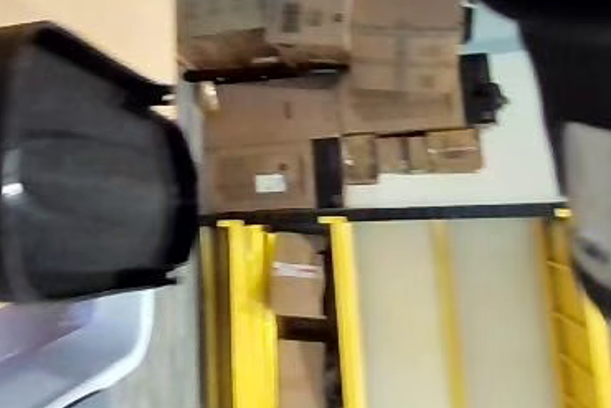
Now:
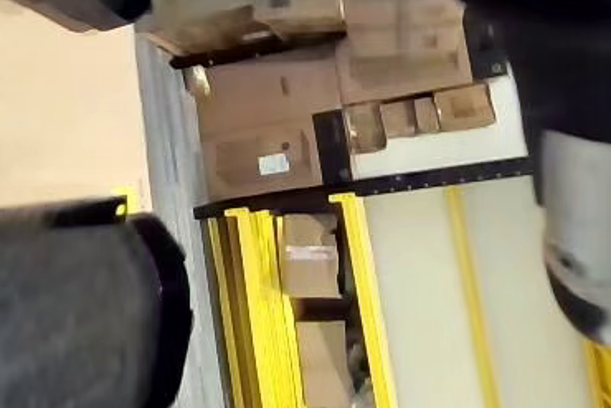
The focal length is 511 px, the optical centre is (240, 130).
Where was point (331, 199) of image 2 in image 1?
[321, 220]
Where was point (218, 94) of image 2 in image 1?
[225, 110]
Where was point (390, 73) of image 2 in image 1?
[387, 108]
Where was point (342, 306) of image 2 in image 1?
[323, 328]
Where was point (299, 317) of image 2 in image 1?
[281, 335]
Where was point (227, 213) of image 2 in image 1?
[220, 224]
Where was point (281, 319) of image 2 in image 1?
[263, 334]
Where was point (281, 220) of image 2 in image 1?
[272, 236]
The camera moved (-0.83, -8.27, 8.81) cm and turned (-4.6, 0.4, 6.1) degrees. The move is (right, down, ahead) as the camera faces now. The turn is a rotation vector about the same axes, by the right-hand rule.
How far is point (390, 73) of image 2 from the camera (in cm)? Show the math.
In image 1: (387, 108)
Lens distortion: small
Without the rotation = (387, 108) rotated by (4.6, -0.4, -6.1) degrees = (379, 51)
Shift in y = 51 - 73 = -22 px
Pixels from centre = 51 - 130 = -79 px
Depth = (focal length * move down - pixels from centre * move ahead) / shift = (511 * (-8.27) - (-79) * 8.81) / (-22) = (-4225.97 - (-695.99)) / (-22) = -3529.98 / (-22) = 160.5 cm
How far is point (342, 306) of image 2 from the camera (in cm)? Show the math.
In image 1: (323, 328)
Lens distortion: small
Without the rotation = (323, 328) rotated by (4.6, -0.4, -6.1) degrees = (335, 273)
Shift in y = 273 - 306 = -33 px
Pixels from centre = 273 - 130 = 143 px
Depth = (focal length * move down - pixels from centre * move ahead) / shift = (511 * (-8.27) - 143 * 8.81) / (-33) = (-4225.97 - 1259.83) / (-33) = -5485.8 / (-33) = 166.2 cm
